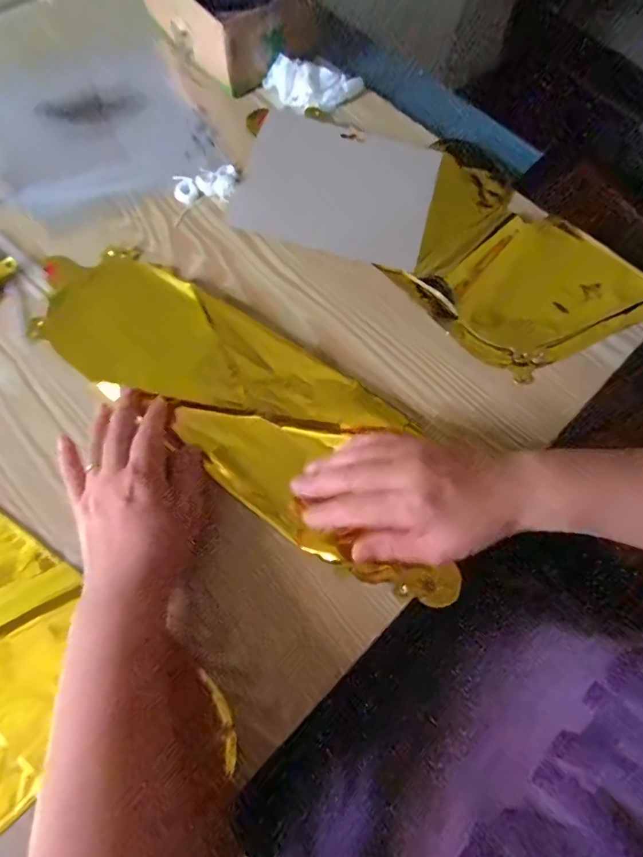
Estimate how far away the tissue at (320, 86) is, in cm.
48.4
